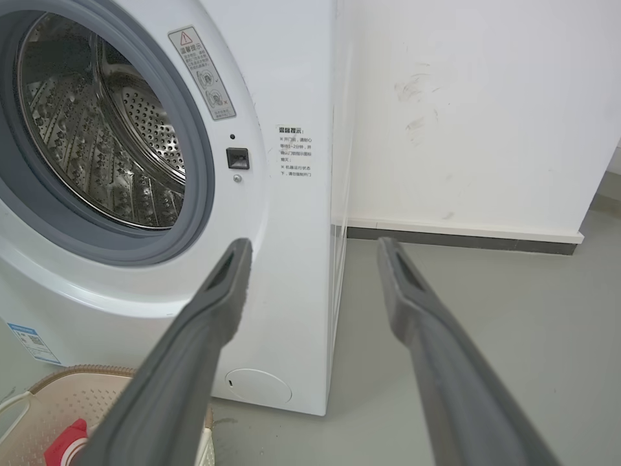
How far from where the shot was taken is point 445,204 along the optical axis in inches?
36.60

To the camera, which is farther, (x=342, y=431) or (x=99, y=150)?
(x=99, y=150)

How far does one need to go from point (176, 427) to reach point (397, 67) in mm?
864

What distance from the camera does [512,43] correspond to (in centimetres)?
68.6

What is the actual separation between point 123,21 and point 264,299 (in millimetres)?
325

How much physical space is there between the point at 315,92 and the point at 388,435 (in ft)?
1.841

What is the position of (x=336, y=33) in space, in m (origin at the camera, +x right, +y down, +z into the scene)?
(0.020, -0.157, 0.245)

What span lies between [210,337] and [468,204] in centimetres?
97.4

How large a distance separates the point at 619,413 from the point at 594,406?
0.042 meters

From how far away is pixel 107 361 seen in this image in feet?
1.889

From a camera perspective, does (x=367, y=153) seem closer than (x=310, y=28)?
No

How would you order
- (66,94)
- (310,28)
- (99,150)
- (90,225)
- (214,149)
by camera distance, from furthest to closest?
(99,150)
(66,94)
(90,225)
(214,149)
(310,28)

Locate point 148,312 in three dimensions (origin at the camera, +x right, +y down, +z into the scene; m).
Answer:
(-0.244, 0.119, 0.474)

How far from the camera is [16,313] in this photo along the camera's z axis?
54.5 centimetres

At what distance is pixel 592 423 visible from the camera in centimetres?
53.9

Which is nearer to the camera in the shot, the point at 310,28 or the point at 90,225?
the point at 310,28

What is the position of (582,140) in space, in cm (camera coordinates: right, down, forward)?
(67.5, -23.0, 76.1)

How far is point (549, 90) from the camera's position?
0.719 meters

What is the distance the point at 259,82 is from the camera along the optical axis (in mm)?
265

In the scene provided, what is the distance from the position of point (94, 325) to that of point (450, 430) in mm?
603

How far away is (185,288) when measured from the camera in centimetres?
45.4

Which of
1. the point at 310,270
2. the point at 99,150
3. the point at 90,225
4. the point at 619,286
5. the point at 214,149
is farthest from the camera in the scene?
the point at 619,286

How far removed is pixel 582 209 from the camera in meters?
0.852
